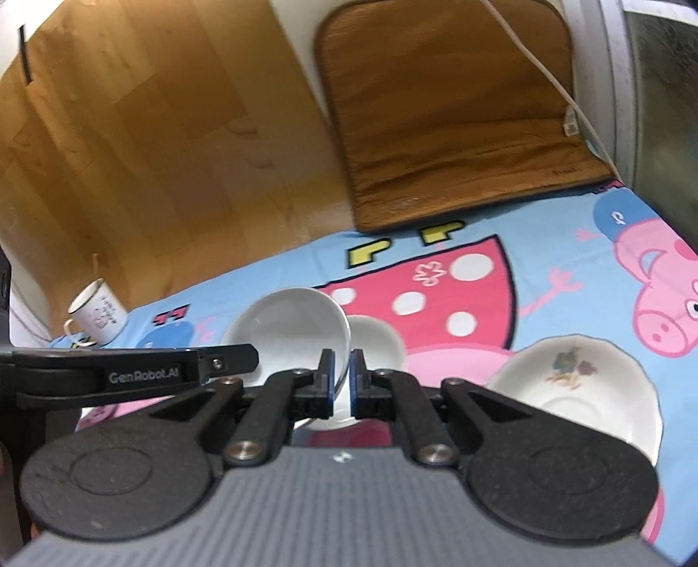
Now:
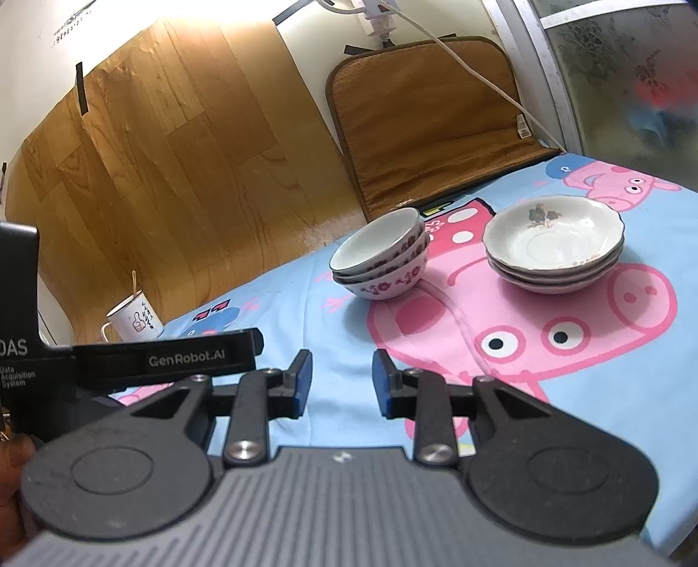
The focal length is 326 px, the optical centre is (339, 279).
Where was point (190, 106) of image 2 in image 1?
[139, 67]
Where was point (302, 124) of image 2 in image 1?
[278, 88]
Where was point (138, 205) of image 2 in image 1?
[92, 184]
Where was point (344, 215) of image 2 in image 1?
[327, 205]
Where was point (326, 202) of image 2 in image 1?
[307, 187]
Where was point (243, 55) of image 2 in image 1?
[203, 2]
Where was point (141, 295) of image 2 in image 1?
[101, 285]
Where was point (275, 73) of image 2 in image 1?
[243, 23]
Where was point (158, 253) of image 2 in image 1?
[118, 233]
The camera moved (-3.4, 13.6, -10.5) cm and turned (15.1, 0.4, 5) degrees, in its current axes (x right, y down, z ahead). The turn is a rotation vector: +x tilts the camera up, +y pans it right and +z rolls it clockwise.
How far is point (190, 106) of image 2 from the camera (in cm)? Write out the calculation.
In image 1: (139, 67)
Lens distortion: too large to triangulate
Estimated depth ≈ 48.2 cm
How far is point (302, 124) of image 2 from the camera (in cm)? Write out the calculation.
In image 1: (278, 88)
Lens distortion: too large to triangulate
Estimated depth ≈ 52.5 cm
